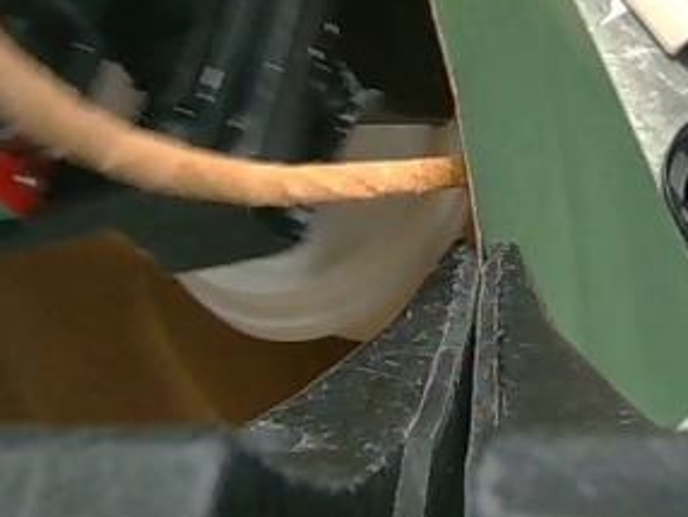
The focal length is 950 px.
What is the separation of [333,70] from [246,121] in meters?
0.02

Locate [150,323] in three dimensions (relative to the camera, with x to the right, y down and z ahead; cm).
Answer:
(-5.5, 1.8, 29.2)

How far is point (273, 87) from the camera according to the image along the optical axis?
120mm

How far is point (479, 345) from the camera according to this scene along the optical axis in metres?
0.10

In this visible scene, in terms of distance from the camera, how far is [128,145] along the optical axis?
11.0 centimetres

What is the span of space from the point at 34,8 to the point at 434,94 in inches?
3.77

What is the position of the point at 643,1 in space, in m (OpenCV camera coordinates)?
(0.157, -0.135, 0.472)

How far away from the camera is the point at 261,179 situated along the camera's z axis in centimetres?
11.1

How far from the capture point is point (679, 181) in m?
0.46

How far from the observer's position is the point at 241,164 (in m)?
0.11

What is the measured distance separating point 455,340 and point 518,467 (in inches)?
2.74

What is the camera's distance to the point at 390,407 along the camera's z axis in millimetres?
85

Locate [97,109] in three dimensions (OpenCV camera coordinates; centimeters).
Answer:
(-2.9, -1.8, 11.7)

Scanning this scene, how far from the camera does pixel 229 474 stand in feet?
0.12

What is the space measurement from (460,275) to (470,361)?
1.20 inches

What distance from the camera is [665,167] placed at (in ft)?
1.49
